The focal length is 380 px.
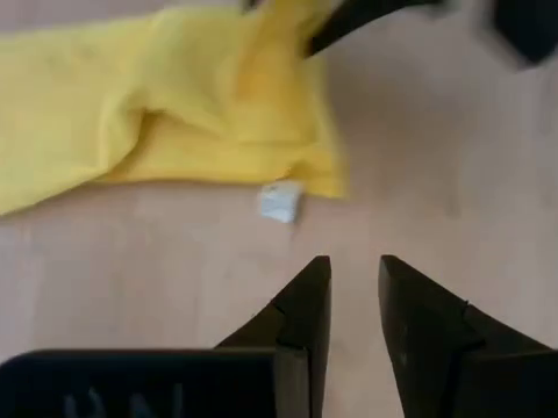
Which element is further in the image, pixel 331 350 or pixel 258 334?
pixel 331 350

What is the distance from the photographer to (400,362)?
8.1 centimetres

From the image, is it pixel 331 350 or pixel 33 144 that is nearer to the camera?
pixel 331 350

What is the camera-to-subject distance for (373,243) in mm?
210

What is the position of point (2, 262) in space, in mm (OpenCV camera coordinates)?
(-160, 32, 234)

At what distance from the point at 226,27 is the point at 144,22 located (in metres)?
0.056

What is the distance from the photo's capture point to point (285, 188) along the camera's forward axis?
222mm

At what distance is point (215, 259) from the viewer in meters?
0.219

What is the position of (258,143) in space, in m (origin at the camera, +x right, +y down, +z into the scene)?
(-0.011, -0.038, 0.222)

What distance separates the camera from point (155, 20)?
234 mm

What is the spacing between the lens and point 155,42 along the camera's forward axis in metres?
0.225

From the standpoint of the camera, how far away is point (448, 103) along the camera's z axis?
0.220 m

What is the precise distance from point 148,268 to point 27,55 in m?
0.161

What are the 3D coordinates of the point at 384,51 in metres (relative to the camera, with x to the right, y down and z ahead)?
(0.066, -0.099, 0.231)

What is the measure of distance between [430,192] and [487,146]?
4.5cm

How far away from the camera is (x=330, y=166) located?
8.42 inches

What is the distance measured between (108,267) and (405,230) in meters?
0.172

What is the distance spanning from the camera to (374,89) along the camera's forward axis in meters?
0.227

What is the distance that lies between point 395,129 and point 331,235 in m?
0.075

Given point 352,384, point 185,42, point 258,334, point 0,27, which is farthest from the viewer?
point 0,27

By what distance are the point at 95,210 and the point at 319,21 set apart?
0.166m

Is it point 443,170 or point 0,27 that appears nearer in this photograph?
point 443,170

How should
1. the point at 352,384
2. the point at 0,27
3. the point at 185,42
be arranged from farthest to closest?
the point at 0,27, the point at 185,42, the point at 352,384
